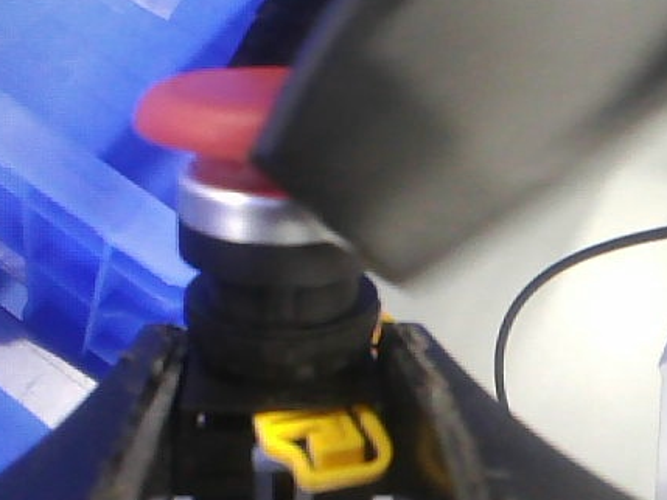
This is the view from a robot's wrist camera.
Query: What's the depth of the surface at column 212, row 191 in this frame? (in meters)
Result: 0.103 m
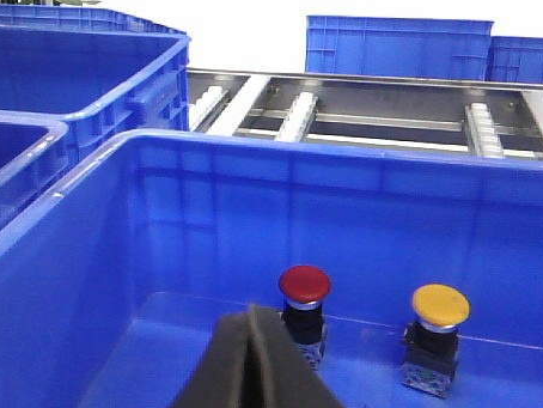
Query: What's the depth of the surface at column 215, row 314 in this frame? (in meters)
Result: 0.503 m
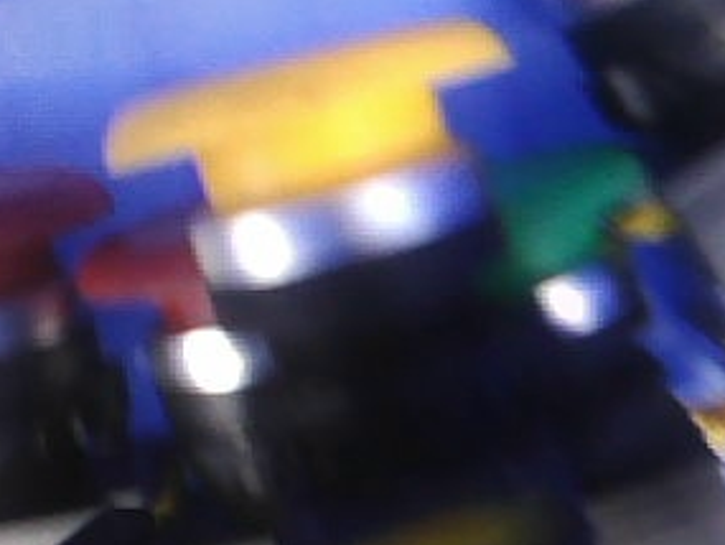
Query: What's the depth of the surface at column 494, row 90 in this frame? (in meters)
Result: 0.170 m
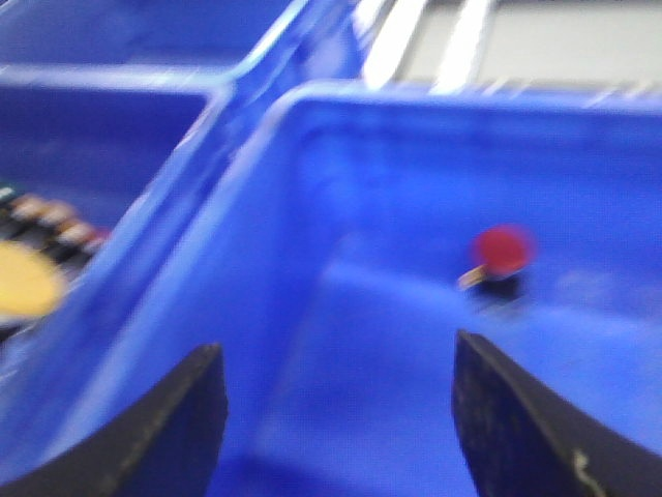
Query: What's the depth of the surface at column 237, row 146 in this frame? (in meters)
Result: 0.399 m
